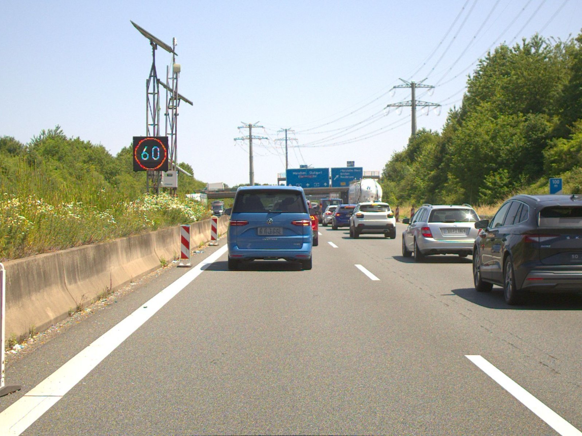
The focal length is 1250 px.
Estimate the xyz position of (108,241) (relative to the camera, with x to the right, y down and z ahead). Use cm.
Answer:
(-299, 39, 2035)

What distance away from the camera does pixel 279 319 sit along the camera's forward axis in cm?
1584

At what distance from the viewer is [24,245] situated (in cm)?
1620

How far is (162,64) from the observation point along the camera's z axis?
40272mm

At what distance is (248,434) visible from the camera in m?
8.08

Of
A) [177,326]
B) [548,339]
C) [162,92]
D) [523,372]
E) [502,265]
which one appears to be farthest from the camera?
[162,92]

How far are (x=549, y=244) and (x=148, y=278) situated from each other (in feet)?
30.0

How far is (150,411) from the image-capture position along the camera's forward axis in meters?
8.95

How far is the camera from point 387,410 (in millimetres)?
9149

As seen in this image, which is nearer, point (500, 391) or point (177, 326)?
point (500, 391)

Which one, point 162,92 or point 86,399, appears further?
point 162,92

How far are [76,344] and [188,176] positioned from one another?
31.8 metres

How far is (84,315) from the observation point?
53.3 ft

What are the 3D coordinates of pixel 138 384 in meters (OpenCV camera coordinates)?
(-1.26, 1.37, 10.28)

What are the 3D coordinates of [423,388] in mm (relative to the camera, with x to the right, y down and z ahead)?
(1070, 1367, 10084)

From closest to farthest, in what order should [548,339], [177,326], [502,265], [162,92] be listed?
[548,339] < [177,326] < [502,265] < [162,92]

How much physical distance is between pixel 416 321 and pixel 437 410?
21.6 feet

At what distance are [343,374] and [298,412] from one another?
200 centimetres

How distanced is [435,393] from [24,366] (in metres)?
3.87

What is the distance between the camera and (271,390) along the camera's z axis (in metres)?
9.94

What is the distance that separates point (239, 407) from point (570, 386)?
2860 mm

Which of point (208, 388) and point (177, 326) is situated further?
point (177, 326)

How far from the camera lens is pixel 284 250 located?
26794 millimetres
